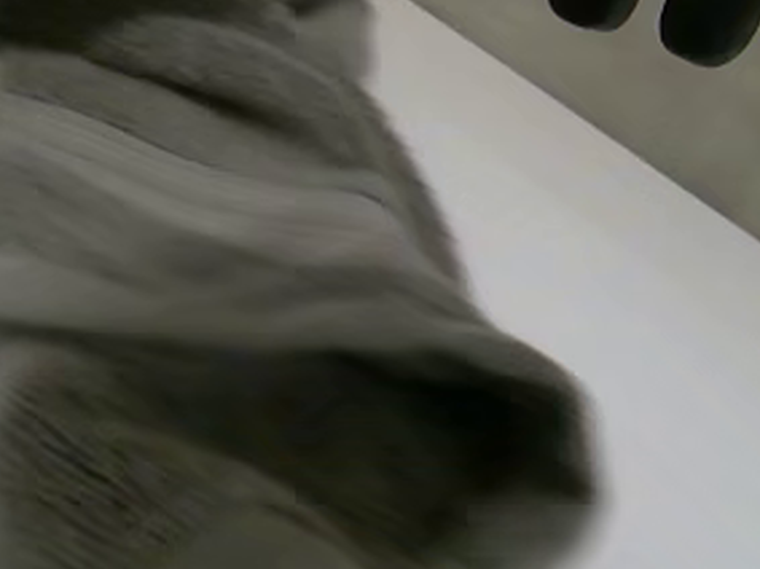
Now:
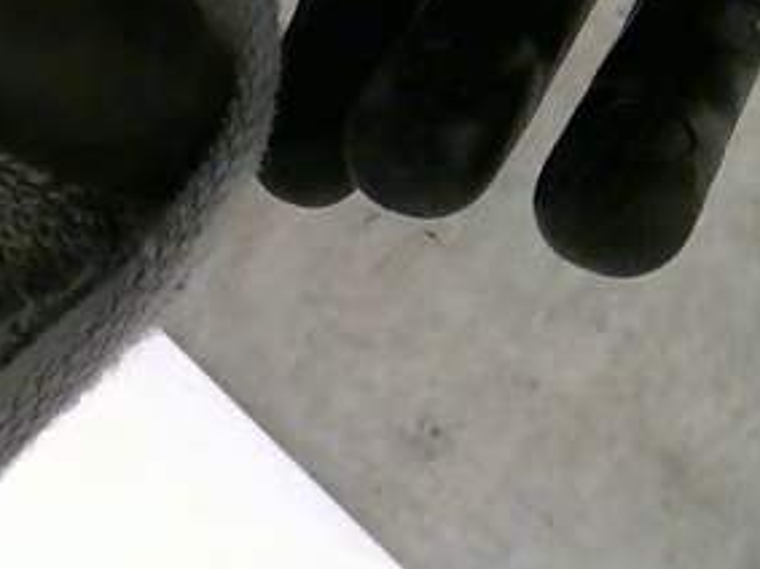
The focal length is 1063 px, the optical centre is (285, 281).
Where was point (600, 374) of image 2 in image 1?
out of view
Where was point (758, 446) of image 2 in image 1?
out of view
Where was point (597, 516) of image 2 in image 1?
out of view
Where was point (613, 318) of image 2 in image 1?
out of view
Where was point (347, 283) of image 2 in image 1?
out of view
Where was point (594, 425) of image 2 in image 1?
out of view
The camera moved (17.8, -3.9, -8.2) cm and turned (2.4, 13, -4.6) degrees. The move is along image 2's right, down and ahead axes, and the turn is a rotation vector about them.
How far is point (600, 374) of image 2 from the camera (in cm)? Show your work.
In image 1: out of view, so can't triangulate
Estimated depth ~ 59.2 cm
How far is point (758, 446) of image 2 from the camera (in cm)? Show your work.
In image 1: out of view, so can't triangulate
Estimated depth ~ 55.9 cm
